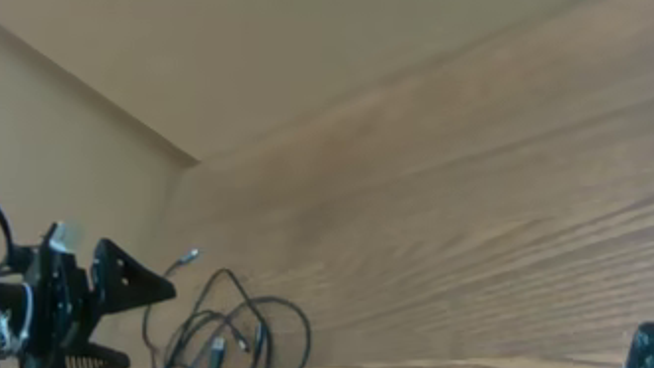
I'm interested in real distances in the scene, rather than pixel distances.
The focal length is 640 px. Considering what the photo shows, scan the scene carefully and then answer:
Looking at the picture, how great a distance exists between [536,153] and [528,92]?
0.081 metres

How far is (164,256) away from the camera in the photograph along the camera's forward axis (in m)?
1.059

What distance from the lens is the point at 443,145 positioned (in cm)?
70.1

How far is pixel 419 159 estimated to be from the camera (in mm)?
717

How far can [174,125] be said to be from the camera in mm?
1051

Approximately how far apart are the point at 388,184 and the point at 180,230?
458 millimetres

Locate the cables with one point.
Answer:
(220, 357)

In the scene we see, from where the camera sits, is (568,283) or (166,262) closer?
(568,283)

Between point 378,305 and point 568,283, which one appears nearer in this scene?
point 568,283

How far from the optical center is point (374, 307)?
2.156 ft

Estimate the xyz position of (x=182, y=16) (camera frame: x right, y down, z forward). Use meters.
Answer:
(-0.191, -0.220, 0.826)

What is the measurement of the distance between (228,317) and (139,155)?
42.9 centimetres

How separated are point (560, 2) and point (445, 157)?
20.5cm

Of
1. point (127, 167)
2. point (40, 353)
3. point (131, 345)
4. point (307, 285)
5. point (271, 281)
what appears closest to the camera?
point (40, 353)

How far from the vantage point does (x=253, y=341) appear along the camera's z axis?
774 mm

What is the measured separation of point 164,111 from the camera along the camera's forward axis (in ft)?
3.358

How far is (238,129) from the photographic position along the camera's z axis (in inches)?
40.07

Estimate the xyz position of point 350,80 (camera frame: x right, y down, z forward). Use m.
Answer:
(0.031, -0.140, 0.853)
